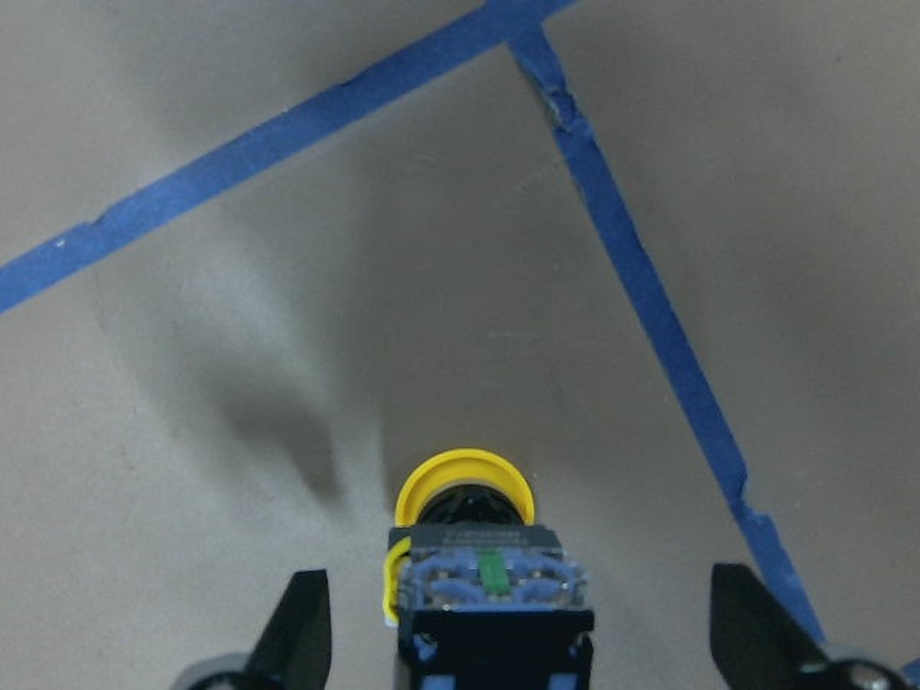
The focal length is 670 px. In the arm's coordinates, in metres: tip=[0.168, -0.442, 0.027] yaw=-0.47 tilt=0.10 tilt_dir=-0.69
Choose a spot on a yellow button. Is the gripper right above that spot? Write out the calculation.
Yellow button: pixel (463, 489)
Spot straight below the gripper: (515, 586)
Error right in the picture ≈ -0.011 m
Error up in the picture ≈ 0.019 m
Picture right, in the arm's axes = (cos(yaw), sin(yaw)) = (cos(-0.47), sin(-0.47)) = (0.892, -0.453)
Picture up, in the arm's axes = (-sin(yaw), cos(yaw)) = (0.453, 0.892)
Move = error right × picture right + error up × picture up = -0.011 × (0.892, -0.453) + 0.019 × (0.453, 0.892) = (-0.001, 0.022) m
Target = tip + move = (0.168, -0.442) + (-0.001, 0.022) = (0.167, -0.420) m
Distance to move = √((-0.001)² + 0.022²) = 0.022 m
Lined up (within 0.02 m)? 0.022 ≥ 0.02, so no
